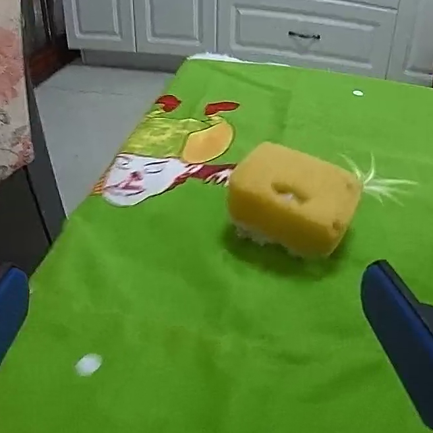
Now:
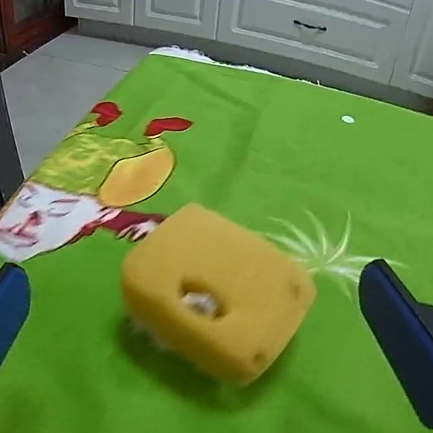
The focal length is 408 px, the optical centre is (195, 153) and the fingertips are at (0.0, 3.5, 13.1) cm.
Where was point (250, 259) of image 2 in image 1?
[315, 169]
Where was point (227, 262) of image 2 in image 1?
[301, 171]
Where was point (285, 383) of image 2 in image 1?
[351, 259]
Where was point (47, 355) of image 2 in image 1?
[173, 264]
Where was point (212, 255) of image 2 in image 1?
[290, 167]
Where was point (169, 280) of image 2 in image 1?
[265, 183]
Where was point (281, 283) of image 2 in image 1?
[338, 182]
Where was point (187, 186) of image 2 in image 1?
[248, 145]
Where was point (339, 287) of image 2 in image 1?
[374, 198]
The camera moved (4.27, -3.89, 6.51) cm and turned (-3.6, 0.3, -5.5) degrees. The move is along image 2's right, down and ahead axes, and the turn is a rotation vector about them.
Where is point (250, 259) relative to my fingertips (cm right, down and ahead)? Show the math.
Same point in image 1: (315, 169)
Lens distortion: small
Corrected for the turn = (315, 169) rotated by (3.6, -0.3, 5.5) degrees = (312, 155)
Disparity in y = 155 - 259 = -104 px
Pixels from centre = 155 - 153 = 2 px
Depth = (focal length * move down - pixels from centre * move ahead) / disparity = (408 * (-3.89) - 2 * 6.51) / (-104) = (-1587.12 - 13.02) / (-104) = -1600.14 / (-104) = 15.4 cm
Right of the camera ~ 2.2 cm
Down from the camera ~ 4.1 cm
From the fingertips = (right, down, depth) - fingertips = (2.2, 4.1, 15.4) - (0.0, 3.5, 13.1) = (2.2, 0.6, 2.3) cm
If I closed now, would that point be between the fingertips? no
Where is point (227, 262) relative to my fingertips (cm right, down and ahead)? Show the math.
Same point in image 1: (301, 171)
Lens distortion: small
Corrected for the turn = (301, 171) rotated by (3.6, -0.3, 5.5) degrees = (298, 155)
Disparity in y = 155 - 262 = -107 px
Pixels from centre = 155 - 153 = 2 px
Depth = (focal length * move down - pixels from centre * move ahead) / disparity = (408 * (-3.89) - 2 * 6.51) / (-107) = (-1587.12 - 13.02) / (-107) = -1600.14 / (-107) = 15.0 cm
Right of the camera = (x - centre x) * depth / focal length = (227 - 195) * 15.0 / 408 = 1.2 cm
Down from the camera = (y - centre y) * depth / focal length = (262 - 153) * 15.0 / 408 = 4.0 cm
From the fingertips = (right, down, depth) - fingertips = (1.2, 4.0, 15.0) - (0.0, 3.5, 13.1) = (1.2, 0.5, 1.9) cm
If I closed now, would that point be between the fingertips? no
